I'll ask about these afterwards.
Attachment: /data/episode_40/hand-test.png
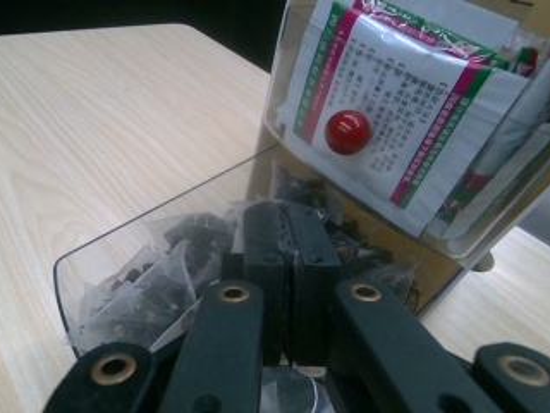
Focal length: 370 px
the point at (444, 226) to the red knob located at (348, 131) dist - 2.1 inches
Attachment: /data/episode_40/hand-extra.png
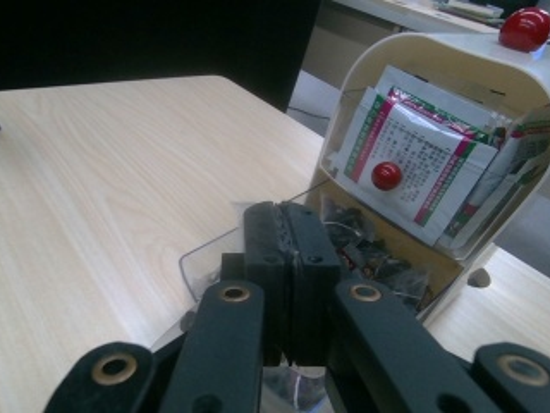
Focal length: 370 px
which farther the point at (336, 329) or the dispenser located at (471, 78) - the dispenser located at (471, 78)
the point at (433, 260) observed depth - 10.5 inches
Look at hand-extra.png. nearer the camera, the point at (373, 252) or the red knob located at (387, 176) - the red knob located at (387, 176)
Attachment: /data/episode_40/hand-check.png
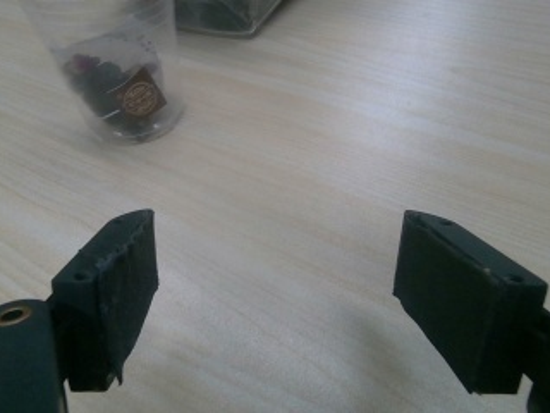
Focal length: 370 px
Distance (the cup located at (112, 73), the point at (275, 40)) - 5.0 inches
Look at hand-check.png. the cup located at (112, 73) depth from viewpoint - 5.7 inches
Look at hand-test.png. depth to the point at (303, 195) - 8.3 inches
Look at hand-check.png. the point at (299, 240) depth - 5.5 inches
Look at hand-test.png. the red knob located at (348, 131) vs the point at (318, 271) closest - the point at (318, 271)
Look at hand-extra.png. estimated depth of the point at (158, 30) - 39.3 inches
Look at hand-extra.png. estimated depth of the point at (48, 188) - 13.7 inches
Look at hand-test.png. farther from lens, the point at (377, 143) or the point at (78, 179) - the point at (78, 179)
